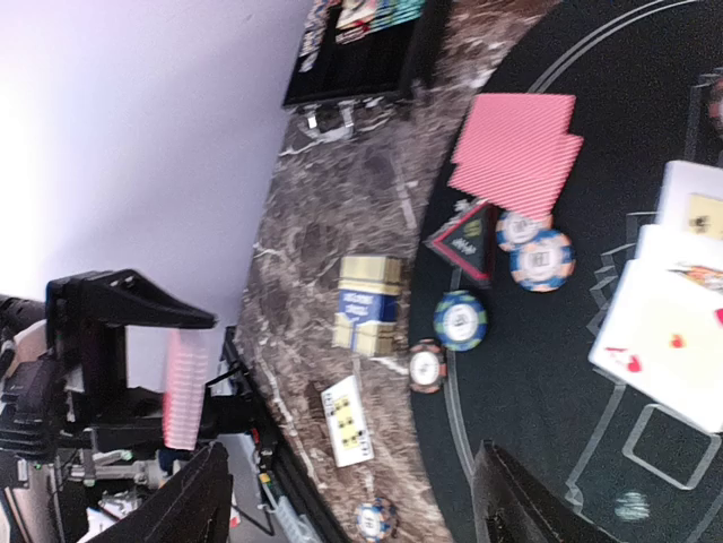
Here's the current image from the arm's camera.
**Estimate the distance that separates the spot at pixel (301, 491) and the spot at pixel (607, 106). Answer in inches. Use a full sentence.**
A straight line from the spot at pixel (301, 491) to the spot at pixel (607, 106) would be 20 in long.

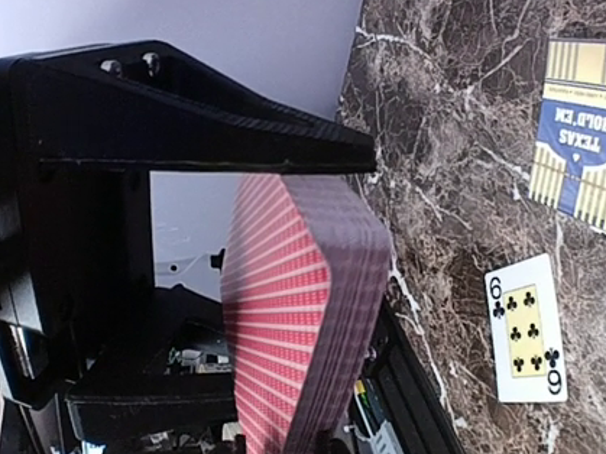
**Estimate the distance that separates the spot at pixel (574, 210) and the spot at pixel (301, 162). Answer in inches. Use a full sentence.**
A straight line from the spot at pixel (574, 210) to the spot at pixel (301, 162) would be 7 in long.

